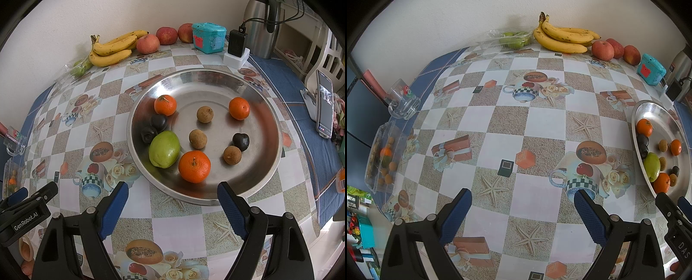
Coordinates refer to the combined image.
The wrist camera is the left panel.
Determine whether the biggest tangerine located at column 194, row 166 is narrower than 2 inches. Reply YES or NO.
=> YES
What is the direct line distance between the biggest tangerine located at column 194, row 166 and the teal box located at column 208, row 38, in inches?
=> 13.1 inches
